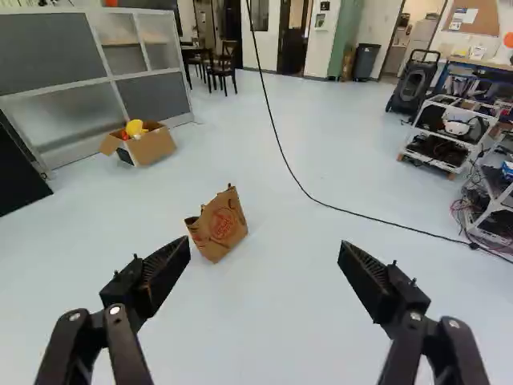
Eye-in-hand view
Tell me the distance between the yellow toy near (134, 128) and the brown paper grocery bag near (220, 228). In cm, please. 145.5 centimeters.
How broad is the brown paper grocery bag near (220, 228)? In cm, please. 35.2 centimeters.
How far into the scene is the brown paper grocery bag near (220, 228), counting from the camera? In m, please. 1.143 meters.
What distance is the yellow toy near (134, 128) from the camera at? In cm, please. 182.4 centimeters.
